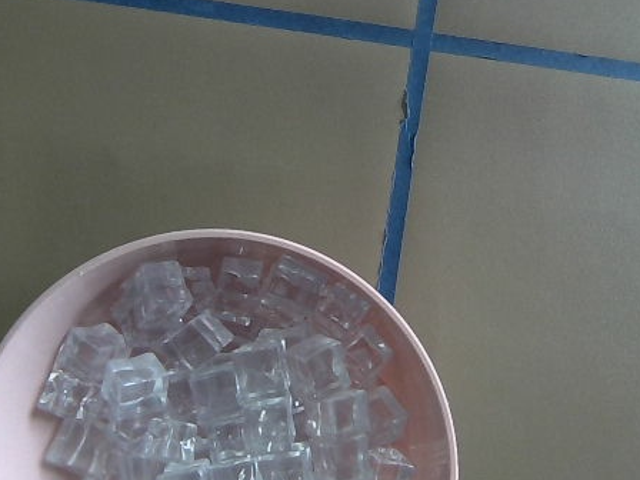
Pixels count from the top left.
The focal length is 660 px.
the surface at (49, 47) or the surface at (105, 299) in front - the surface at (105, 299)
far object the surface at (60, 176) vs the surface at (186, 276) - the surface at (60, 176)
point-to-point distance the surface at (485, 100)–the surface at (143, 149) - 19.2 cm
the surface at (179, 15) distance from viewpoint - 36.8 cm
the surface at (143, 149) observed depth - 37.1 cm
